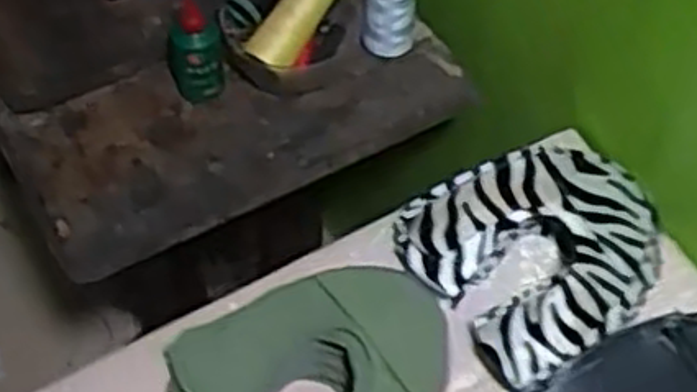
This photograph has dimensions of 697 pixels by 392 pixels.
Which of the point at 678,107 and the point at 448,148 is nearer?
the point at 678,107

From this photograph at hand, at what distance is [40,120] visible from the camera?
91.1 centimetres

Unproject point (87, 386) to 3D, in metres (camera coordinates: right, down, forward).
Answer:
(-0.190, 0.138, 0.753)

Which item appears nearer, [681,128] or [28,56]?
[681,128]

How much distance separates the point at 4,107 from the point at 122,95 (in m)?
0.115

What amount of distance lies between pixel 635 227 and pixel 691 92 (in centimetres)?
10.9

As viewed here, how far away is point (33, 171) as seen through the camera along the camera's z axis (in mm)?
884

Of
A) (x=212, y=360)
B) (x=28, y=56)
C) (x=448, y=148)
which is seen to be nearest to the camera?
(x=212, y=360)

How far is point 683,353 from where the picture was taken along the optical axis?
68.6 cm

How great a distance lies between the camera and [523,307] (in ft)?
2.427

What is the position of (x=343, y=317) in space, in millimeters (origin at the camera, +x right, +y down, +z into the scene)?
(-3, 82, 703)

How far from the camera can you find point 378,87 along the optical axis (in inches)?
36.83

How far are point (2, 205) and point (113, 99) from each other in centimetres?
93.7

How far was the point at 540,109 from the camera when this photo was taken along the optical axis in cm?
100.5

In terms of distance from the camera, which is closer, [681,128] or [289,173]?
[681,128]

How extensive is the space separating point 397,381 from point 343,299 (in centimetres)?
7.4

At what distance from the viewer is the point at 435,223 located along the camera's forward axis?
77.4 cm

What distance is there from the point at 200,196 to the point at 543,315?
30.5cm

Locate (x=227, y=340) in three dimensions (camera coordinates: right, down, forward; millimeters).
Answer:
(-85, 101, 728)

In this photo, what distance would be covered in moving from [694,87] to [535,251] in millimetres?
174

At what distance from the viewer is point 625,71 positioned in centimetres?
85.1

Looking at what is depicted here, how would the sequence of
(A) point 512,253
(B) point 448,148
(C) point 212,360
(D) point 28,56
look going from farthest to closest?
(B) point 448,148 > (D) point 28,56 > (A) point 512,253 > (C) point 212,360

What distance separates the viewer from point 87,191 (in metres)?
0.862
